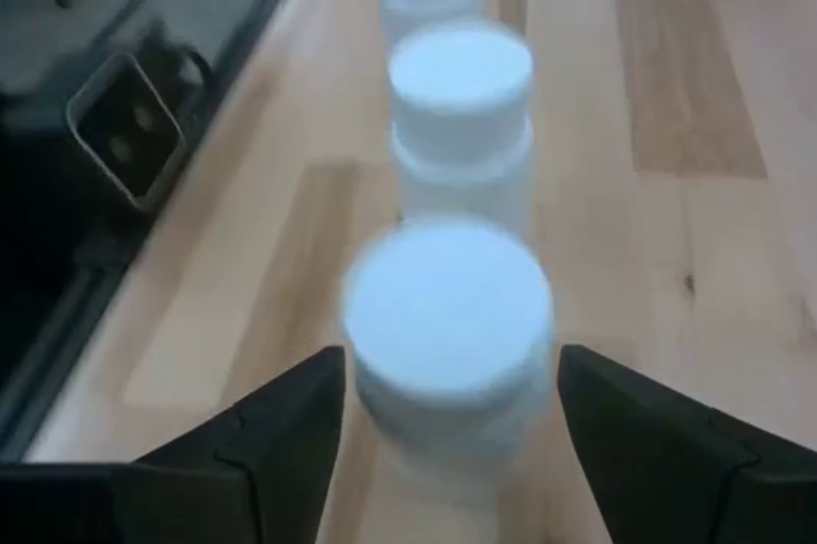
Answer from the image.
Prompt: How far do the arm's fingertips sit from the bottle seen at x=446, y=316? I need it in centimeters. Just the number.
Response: 2.2

